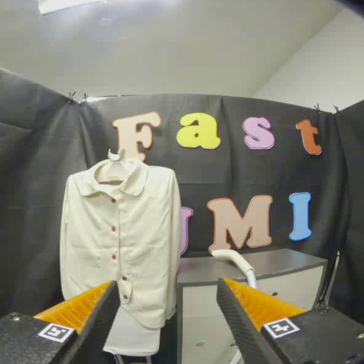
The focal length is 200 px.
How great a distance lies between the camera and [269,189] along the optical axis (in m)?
1.020

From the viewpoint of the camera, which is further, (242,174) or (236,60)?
(236,60)

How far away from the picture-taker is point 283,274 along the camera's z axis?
50.1cm

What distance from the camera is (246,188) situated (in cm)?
101.6

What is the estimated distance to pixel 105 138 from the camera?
3.403 feet

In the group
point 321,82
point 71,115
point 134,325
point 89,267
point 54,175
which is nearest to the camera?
point 134,325

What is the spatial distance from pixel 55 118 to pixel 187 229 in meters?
0.944

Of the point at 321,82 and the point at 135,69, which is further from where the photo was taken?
the point at 135,69

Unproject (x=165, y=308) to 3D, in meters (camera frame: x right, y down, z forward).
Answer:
(-0.048, 0.435, 0.496)

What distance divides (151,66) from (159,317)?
2305 millimetres

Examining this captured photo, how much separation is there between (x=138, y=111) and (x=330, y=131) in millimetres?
1305

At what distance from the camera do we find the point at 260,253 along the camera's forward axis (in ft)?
2.461

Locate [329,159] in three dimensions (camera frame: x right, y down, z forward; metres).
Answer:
(0.972, -0.195, 1.073)

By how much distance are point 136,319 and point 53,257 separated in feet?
1.513

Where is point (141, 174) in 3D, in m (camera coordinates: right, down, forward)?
(-0.130, -0.027, 0.645)

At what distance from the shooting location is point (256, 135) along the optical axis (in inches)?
42.67

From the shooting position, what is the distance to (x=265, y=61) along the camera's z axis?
174.1cm

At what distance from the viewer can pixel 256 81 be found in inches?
81.12

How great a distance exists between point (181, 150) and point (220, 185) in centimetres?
28.5

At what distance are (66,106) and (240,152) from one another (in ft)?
3.321

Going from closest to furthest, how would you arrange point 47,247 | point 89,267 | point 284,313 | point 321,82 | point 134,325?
1. point 284,313
2. point 134,325
3. point 89,267
4. point 47,247
5. point 321,82

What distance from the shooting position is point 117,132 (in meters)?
1.045

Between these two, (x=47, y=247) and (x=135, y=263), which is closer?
(x=135, y=263)
